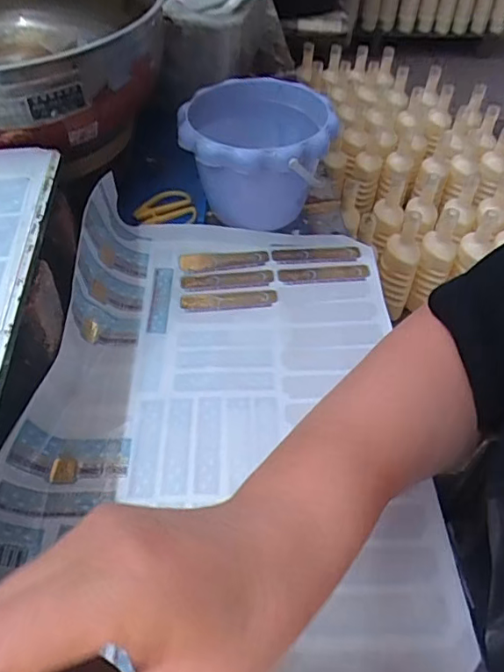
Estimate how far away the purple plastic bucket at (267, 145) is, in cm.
57.0
